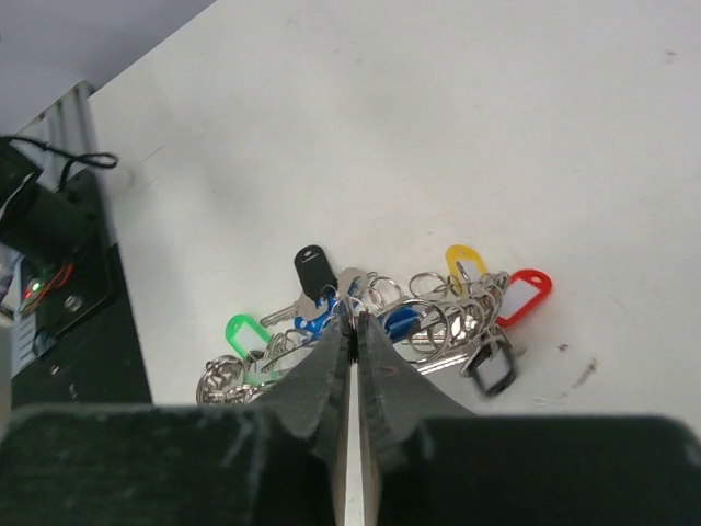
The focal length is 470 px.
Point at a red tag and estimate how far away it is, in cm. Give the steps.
Pixel: (530, 282)
Edge pixels: (498, 313), (543, 273)
Size in pixels = sqrt((543 - 498)^2 + (313 - 273)^2) = 60 px
Physical size: about 3.3 cm
Distance = focal length * physical size / size in pixels = 470 * 3.3 / 60 = 25.9 cm
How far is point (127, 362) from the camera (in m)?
0.35
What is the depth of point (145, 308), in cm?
36.9
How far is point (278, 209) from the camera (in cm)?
36.3
